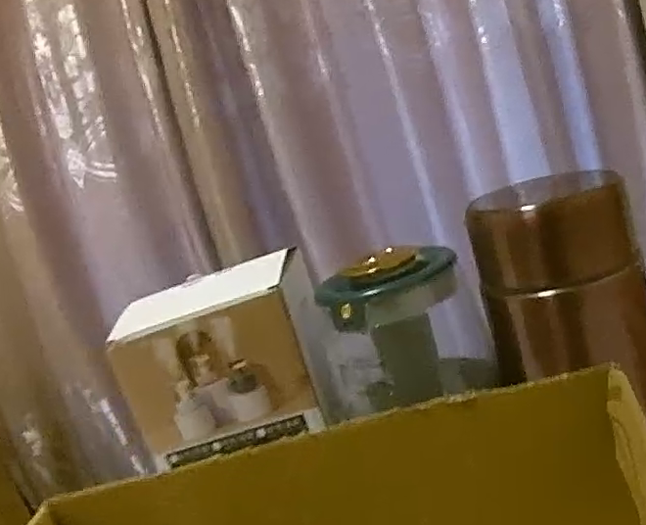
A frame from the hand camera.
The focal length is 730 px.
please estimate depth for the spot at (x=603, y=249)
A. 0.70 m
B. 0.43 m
B
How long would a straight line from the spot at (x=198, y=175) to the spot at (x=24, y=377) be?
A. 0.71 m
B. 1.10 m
A
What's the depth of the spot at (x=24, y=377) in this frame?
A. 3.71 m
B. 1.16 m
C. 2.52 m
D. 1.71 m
D
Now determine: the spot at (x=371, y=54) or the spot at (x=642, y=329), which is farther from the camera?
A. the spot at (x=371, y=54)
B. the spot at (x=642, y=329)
A
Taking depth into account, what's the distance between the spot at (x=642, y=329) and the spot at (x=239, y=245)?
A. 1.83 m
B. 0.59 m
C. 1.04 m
C
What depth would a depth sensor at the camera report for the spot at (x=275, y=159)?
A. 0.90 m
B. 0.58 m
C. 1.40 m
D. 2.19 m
C
